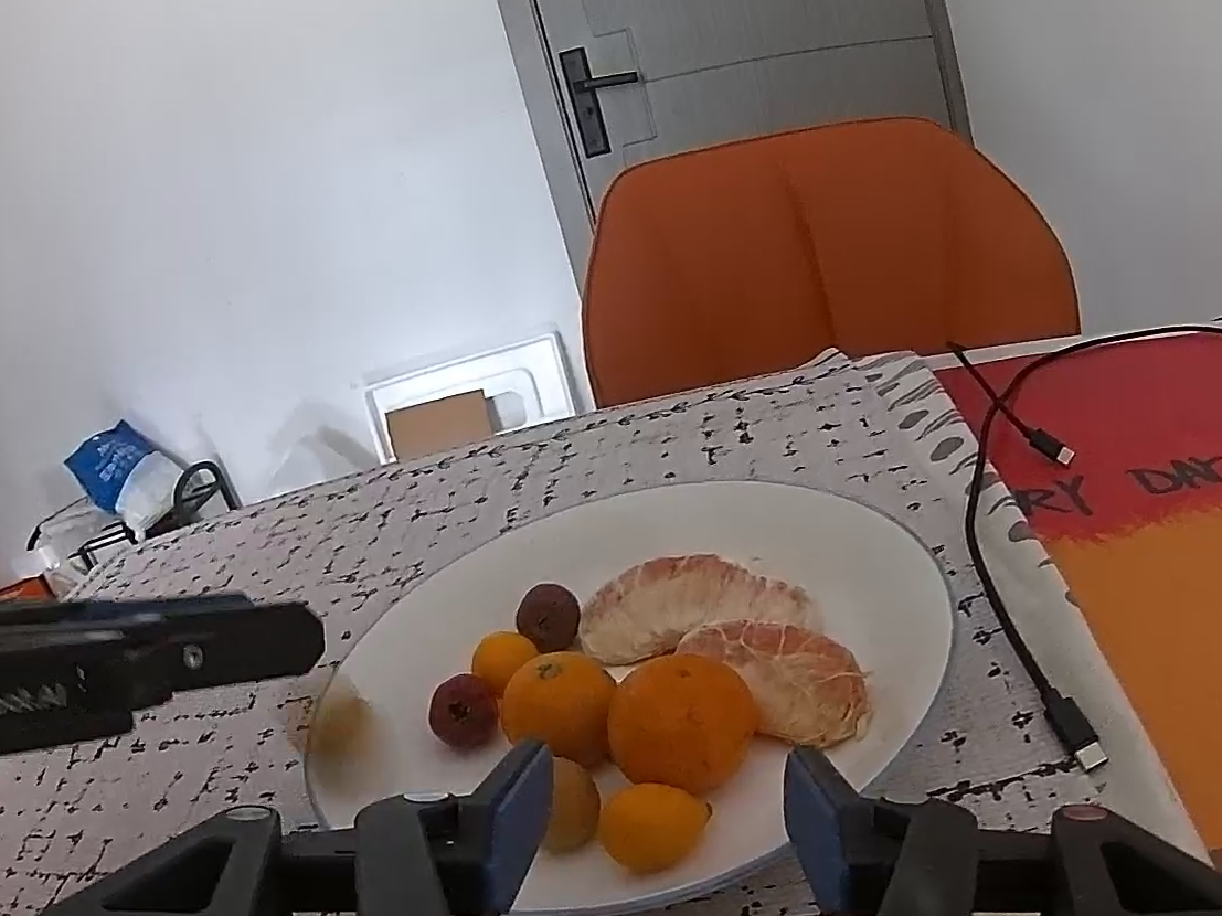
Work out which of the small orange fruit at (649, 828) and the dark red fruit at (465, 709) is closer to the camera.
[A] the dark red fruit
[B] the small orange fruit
B
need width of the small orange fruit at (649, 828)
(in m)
0.024 m
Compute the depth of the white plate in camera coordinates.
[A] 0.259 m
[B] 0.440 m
A
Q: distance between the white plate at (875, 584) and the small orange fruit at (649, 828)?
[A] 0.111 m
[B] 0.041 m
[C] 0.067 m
A
